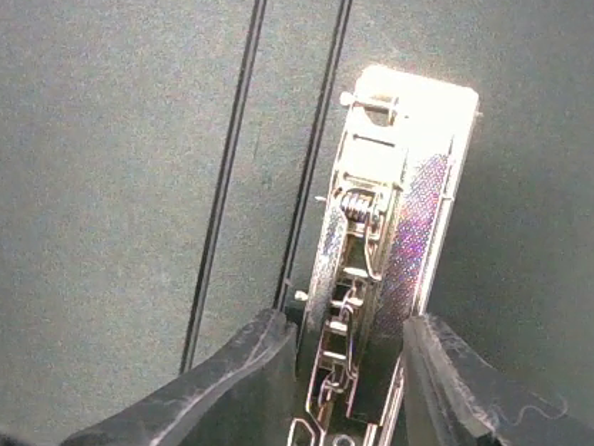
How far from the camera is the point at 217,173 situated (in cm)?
15.6

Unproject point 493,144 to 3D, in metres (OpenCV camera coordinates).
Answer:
(0.048, -0.019, 0.147)

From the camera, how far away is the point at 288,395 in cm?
12.6

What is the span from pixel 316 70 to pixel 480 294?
68 millimetres

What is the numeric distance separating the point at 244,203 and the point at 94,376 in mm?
60

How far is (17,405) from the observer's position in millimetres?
168

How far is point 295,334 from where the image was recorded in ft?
0.454

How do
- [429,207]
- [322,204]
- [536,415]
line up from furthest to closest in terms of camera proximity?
1. [322,204]
2. [429,207]
3. [536,415]

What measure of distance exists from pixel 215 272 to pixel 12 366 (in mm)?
60

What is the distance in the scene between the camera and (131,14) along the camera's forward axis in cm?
15.5

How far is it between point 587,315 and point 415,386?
0.065m

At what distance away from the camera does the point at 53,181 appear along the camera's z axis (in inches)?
6.35

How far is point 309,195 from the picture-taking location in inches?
6.04

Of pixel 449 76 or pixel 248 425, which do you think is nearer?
pixel 248 425

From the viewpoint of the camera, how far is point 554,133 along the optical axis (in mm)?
145

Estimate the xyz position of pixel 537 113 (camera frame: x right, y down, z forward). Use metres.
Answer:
(0.058, -0.026, 0.145)

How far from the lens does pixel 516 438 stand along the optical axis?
0.230 feet

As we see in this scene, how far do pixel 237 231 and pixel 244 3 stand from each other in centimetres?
5.5

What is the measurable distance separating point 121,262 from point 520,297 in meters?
0.101

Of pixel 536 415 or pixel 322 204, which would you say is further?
pixel 322 204

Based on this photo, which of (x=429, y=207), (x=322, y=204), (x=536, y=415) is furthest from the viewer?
(x=322, y=204)

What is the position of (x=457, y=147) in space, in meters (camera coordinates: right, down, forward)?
(0.034, -0.016, 0.128)

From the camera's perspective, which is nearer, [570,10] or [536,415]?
[536,415]
